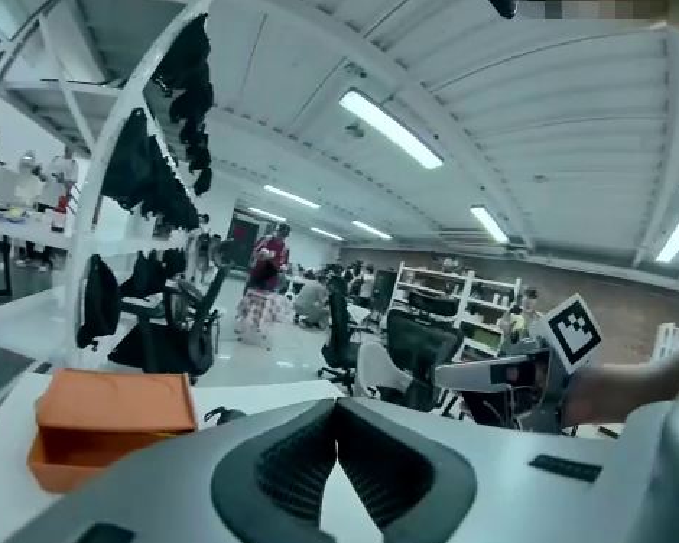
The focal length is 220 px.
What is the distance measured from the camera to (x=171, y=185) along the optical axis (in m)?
0.762

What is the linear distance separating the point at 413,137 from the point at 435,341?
1825 mm

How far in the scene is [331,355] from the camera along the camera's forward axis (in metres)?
1.900

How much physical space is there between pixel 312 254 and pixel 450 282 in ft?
10.480

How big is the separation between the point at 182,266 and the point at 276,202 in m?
3.690

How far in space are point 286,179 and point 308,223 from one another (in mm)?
1110

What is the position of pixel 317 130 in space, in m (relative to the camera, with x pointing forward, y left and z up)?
(2.715, 0.286, 1.920)

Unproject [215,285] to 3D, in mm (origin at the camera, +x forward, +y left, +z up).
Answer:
(1051, 651, -64)

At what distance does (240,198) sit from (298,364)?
4.014 meters

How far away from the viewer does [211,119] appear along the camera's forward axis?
94.18 inches

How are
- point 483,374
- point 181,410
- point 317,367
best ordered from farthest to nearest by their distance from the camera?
point 317,367 → point 181,410 → point 483,374

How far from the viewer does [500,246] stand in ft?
12.752

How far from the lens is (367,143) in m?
2.770

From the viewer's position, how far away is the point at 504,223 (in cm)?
343.3

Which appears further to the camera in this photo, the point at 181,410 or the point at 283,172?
the point at 283,172

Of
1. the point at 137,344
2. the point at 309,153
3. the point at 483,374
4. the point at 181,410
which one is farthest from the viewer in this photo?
the point at 309,153

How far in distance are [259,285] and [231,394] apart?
7.866ft

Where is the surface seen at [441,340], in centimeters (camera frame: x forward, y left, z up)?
(127.3, -64.9, -42.5)

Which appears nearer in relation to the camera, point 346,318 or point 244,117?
point 346,318

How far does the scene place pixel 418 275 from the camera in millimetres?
4695

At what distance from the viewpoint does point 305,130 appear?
2.765 meters

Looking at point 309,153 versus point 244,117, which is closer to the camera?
point 244,117

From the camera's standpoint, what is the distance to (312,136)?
9.467 ft
